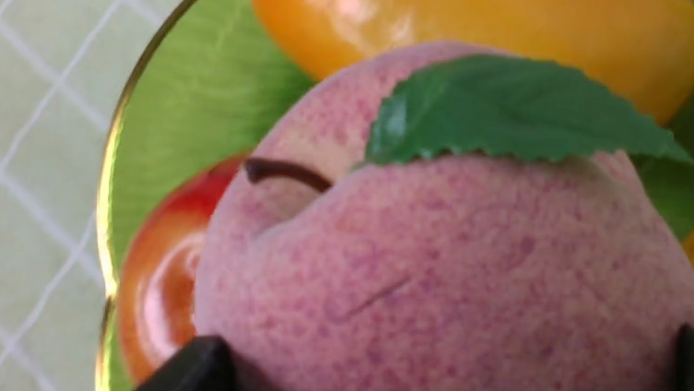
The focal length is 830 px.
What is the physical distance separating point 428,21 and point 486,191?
0.103 metres

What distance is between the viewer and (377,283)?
3.92 inches

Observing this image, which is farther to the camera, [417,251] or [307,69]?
[307,69]

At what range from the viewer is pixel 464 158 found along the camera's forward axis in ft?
0.335

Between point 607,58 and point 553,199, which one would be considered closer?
point 553,199

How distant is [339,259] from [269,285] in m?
0.010

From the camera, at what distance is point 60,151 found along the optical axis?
325mm

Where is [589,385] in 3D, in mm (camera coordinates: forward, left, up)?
(101, -30, -23)

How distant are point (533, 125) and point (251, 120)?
0.170 metres

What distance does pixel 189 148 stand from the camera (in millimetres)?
263

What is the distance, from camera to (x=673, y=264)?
11.2cm

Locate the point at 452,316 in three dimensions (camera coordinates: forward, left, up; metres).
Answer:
(0.098, -0.012, -0.014)

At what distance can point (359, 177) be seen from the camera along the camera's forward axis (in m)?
0.106

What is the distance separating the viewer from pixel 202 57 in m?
0.259

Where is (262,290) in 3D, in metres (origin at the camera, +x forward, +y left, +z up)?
(0.107, 0.011, -0.012)

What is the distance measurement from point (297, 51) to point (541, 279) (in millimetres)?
138

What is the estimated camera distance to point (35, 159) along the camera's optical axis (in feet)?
1.084

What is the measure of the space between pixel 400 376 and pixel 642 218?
40mm

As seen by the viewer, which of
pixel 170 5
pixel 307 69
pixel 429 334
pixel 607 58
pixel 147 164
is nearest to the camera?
pixel 429 334

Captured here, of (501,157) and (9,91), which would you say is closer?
(501,157)

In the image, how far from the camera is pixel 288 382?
105 mm

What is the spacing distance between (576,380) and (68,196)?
0.255 metres

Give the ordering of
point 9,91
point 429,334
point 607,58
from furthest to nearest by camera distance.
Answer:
1. point 9,91
2. point 607,58
3. point 429,334
